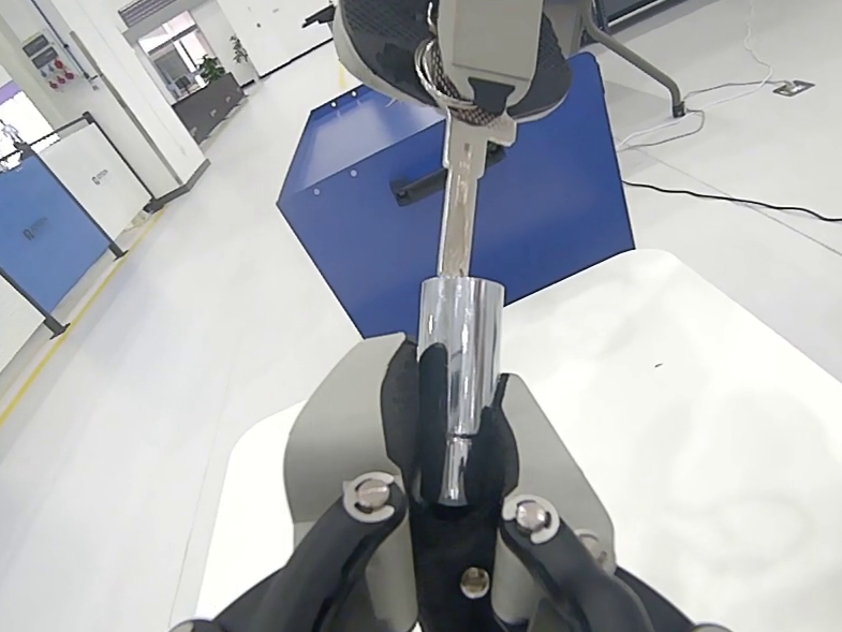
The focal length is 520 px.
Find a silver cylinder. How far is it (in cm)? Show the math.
Pixel: (459, 309)
Opposite edges: (449, 504), (463, 276)
Size in the image = sqrt((463 - 449)^2 + (504 - 276)^2) = 228 px
Real size: about 4.8 cm
Depth = focal length * real size / size in the image = 520 * 4.8 / 228 = 10.9 cm
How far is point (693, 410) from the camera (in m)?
0.426
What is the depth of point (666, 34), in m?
3.160
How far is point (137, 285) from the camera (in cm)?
376.2
